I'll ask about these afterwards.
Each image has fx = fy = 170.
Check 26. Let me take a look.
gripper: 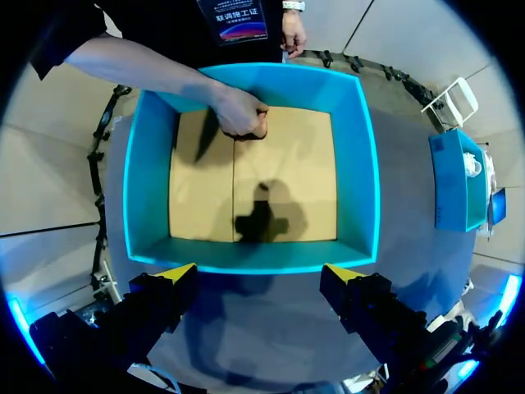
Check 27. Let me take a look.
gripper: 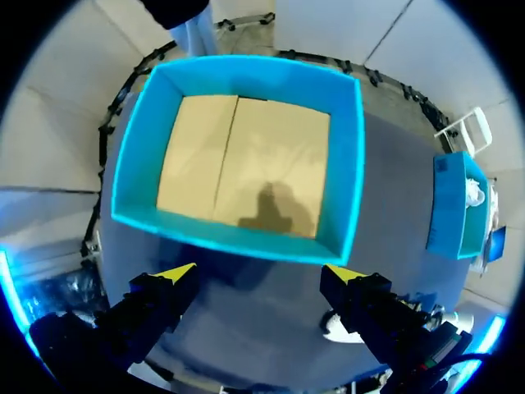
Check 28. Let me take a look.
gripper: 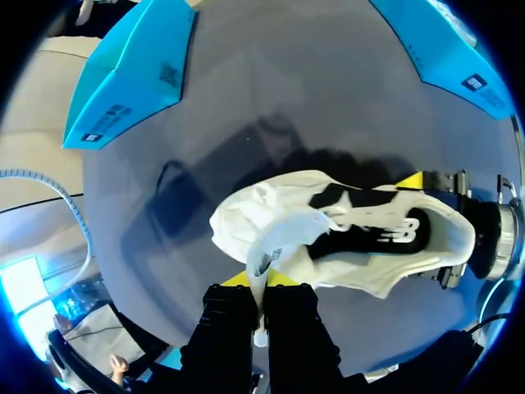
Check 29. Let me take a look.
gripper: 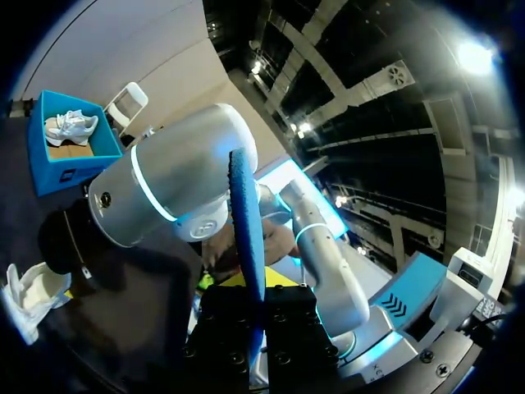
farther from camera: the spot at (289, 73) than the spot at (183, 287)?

Yes.

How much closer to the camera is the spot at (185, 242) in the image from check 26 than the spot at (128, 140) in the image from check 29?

1547 mm.

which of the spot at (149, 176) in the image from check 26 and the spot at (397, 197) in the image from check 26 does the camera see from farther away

The spot at (397, 197) in the image from check 26.

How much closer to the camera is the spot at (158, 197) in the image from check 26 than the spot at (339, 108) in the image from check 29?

3681 mm.

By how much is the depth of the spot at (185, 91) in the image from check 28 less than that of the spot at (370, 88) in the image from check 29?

2487 mm.

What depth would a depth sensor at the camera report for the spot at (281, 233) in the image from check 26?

341 mm.

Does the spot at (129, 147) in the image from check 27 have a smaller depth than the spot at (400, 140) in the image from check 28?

No.

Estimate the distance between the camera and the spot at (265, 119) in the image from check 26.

314 mm.

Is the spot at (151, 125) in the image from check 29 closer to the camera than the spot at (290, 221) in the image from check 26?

No.

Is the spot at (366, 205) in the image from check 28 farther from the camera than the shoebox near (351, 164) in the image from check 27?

No.

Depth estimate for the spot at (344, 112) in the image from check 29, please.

3982 mm.

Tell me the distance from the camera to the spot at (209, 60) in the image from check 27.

216 mm.

